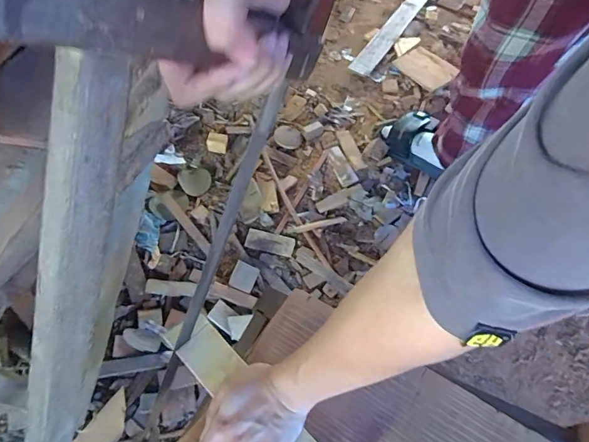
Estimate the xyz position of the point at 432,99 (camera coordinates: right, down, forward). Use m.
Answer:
(0.437, -0.383, 1.276)

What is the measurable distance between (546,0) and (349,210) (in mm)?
655

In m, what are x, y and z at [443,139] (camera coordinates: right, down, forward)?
(0.355, -0.194, 0.962)

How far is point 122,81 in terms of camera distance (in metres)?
0.18

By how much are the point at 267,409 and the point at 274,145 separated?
0.90 meters

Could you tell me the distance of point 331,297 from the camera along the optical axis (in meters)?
0.97

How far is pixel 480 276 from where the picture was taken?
169mm

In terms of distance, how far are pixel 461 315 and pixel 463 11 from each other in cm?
179.6

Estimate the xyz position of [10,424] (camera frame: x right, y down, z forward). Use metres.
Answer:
(-0.570, 0.410, 0.780)

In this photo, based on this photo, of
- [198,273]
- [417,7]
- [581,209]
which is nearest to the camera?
[581,209]

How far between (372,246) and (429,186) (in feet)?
0.82

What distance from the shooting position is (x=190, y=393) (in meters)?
0.85

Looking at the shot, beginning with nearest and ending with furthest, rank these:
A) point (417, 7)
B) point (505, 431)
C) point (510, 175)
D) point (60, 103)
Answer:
point (510, 175) < point (60, 103) < point (505, 431) < point (417, 7)

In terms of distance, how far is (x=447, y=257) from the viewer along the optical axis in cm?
18.8

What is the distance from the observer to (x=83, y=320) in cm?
25.3

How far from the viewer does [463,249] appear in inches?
6.98

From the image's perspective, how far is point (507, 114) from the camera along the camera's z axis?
747mm

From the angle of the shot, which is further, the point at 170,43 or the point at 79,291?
the point at 79,291

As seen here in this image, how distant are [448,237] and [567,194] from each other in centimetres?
6.2

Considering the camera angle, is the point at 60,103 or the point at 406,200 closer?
the point at 60,103

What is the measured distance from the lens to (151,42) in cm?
18.2

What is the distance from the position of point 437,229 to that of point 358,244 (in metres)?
0.86

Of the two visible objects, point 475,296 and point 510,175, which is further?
point 475,296
